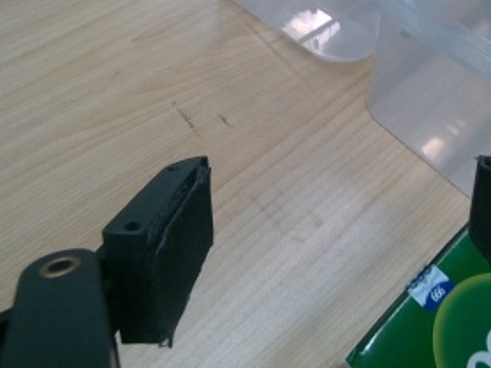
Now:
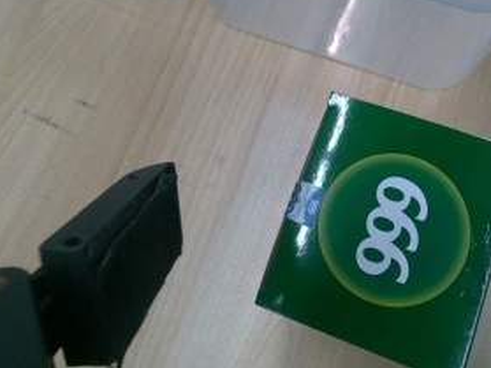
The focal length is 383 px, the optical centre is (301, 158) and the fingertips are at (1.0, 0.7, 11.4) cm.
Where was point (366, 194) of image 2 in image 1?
out of view
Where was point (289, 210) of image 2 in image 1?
[412, 286]
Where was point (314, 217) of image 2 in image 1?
[435, 304]
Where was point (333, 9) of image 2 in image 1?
[478, 139]
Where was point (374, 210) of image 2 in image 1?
out of view
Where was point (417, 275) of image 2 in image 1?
out of view
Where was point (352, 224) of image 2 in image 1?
[472, 330]
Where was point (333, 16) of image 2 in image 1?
[473, 147]
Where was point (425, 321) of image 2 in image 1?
out of view
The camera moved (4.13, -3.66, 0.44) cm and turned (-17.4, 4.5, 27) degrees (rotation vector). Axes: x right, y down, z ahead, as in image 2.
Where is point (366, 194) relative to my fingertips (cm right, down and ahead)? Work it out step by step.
Same point in image 1: out of view, so can't triangulate
Estimated depth ~ 14.2 cm
Right of the camera = (x - centre x) * depth / focal length = (366 - 301) * 14.2 / 383 = 2.4 cm
Down from the camera = (y - centre y) * depth / focal length = (194 - 158) * 14.2 / 383 = 1.3 cm
Offset = (right, down, depth) - fingertips = (2.4, 1.3, 14.2) - (1.0, 0.7, 11.4) = (1.4, 0.6, 2.8) cm
Between the fingers? no
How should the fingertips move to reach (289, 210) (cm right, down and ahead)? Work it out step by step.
Same point in image 1: (412, 286)
Lens distortion: small
Corrected for the turn = (412, 286) rotated by (17.4, -4.5, -27) degrees = (395, 115)
Shift in x = 395 - 289 = 106 px
Pixels from centre = 395 - 301 = 94 px
Depth = (focal length * move right - pixels from centre * move ahead) / shift = (383 * 4.13 - 94 * 0.44) / 106 = (1581.79 - 41.36) / 106 = 1540.43 / 106 = 14.5 cm
Right of the camera = (x - centre x) * depth / focal length = (289 - 301) * 14.5 / 383 = -0.5 cm
Down from the camera = (y - centre y) * depth / focal length = (210 - 158) * 14.5 / 383 = 2.0 cm
Offset = (right, down, depth) - fingertips = (-0.5, 2.0, 14.5) - (1.0, 0.7, 11.4) = (-1.5, 1.3, 3.1) cm
Between the fingers? no
